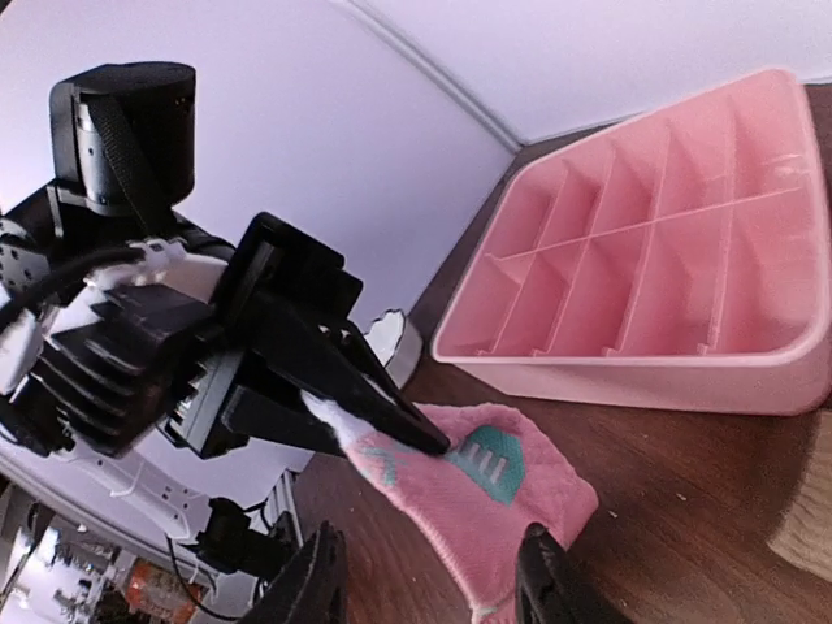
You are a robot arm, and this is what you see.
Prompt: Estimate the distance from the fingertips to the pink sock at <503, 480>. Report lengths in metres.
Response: About 0.081 metres.

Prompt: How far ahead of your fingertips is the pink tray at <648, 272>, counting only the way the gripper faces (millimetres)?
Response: About 183 millimetres.

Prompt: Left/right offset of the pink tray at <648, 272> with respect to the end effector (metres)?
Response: 0.142 metres right.

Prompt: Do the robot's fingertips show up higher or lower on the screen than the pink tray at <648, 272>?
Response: Lower.

